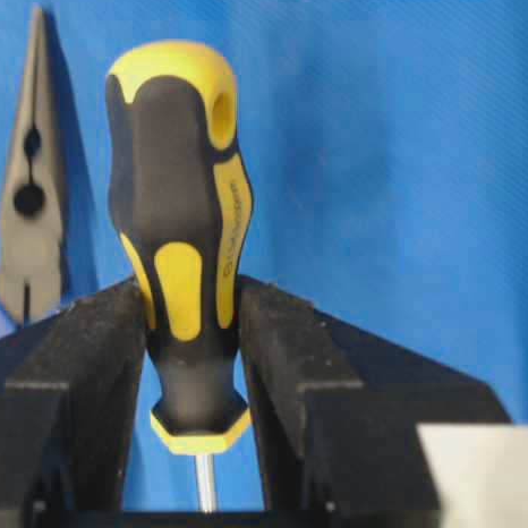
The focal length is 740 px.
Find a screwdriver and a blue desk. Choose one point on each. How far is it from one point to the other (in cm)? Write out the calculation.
Screwdriver: pixel (177, 235), depth ≈ 12.5 cm
Blue desk: pixel (409, 154), depth ≈ 18.4 cm
Difference across the image ≈ 6.0 cm
Depth difference = 18.4 − 12.5 = 5.9 cm
Total distance = √(difference across the image² + depth difference²) = √(6.0² + 5.9²) = 8.4 cm
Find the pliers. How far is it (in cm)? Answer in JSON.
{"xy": [30, 227], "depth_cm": 18.4}
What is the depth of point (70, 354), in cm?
10.7
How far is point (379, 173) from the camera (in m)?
0.18
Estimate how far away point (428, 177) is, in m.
0.18
